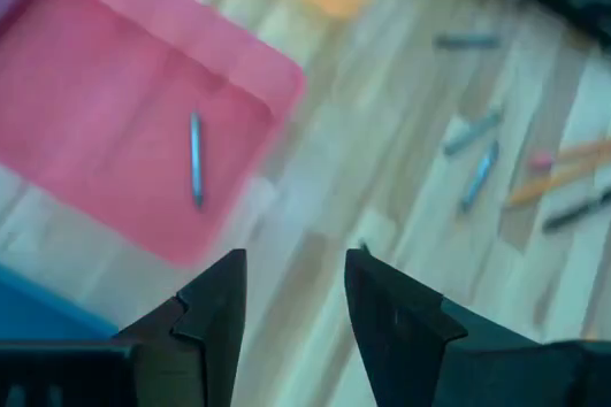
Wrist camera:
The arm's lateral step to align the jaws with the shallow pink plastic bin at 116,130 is 14.5 cm left.
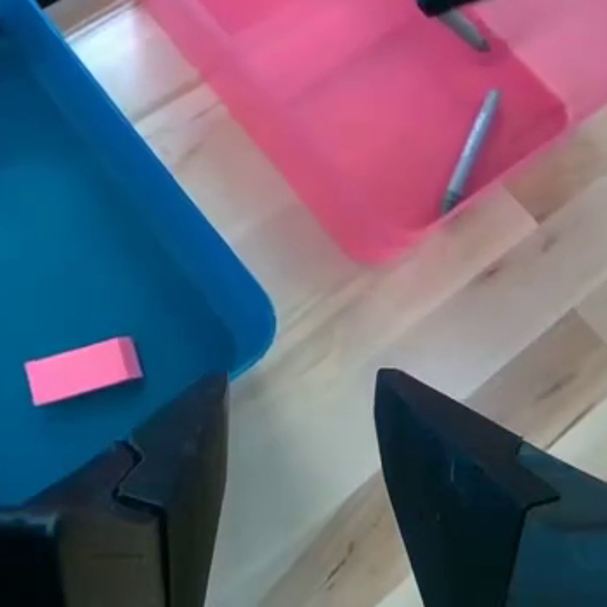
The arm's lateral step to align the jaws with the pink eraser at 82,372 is 9.4 cm left.
